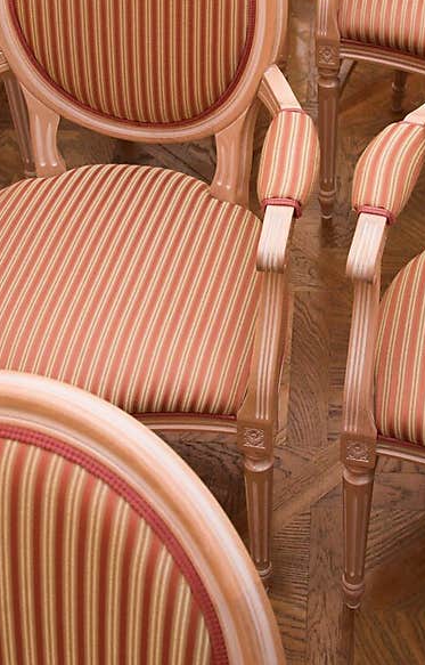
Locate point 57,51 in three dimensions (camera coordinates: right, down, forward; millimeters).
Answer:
(-170, -308, 1299)

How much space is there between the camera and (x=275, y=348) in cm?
111

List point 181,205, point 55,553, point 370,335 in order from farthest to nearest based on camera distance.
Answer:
point 181,205, point 370,335, point 55,553

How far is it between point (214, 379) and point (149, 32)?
390 mm

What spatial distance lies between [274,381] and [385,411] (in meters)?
0.11

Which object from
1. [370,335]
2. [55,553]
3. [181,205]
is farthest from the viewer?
[181,205]

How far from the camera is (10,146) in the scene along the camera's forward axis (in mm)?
1982

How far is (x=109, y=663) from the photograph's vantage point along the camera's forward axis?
69 cm

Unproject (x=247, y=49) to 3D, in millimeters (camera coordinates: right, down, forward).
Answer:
(37, -298, 1234)

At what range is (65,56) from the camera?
130cm

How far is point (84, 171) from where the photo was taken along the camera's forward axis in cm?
134

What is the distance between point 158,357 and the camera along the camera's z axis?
114 centimetres

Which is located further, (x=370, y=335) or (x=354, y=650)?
(x=354, y=650)

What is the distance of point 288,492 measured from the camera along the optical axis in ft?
4.80

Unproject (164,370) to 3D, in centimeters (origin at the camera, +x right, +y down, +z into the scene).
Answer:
(-5, 4, 114)

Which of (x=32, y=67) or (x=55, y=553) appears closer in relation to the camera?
(x=55, y=553)

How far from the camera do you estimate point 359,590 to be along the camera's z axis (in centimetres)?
130

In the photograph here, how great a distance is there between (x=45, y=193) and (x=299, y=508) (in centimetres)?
49

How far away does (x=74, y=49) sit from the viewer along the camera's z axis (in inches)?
50.8

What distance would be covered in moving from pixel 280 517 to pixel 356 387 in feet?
1.33

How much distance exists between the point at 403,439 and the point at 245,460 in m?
0.18

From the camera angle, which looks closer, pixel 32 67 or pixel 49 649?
pixel 49 649

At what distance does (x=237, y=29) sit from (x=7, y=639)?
0.73m
